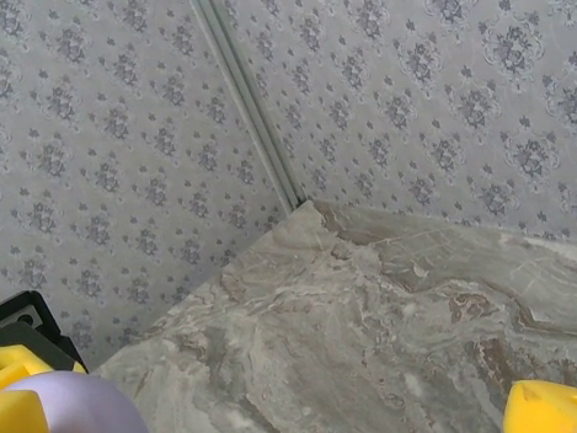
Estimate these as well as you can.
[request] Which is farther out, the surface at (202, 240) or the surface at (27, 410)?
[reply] surface at (202, 240)
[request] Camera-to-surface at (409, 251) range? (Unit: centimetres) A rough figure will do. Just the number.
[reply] 67
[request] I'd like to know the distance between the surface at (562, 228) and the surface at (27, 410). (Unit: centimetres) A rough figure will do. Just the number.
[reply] 63
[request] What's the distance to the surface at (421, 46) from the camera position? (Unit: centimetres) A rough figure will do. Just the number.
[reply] 59
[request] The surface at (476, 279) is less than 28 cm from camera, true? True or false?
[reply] False
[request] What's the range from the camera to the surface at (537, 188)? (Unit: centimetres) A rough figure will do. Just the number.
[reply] 59
